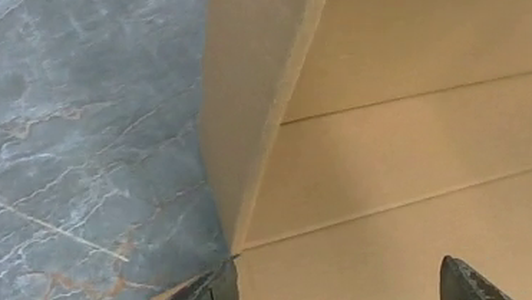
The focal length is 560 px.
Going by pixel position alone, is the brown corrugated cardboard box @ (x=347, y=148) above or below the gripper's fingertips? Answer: Above.
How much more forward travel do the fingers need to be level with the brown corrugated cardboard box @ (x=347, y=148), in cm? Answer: 13.5 centimetres.
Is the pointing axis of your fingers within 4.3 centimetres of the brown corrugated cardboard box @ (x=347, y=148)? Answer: No.
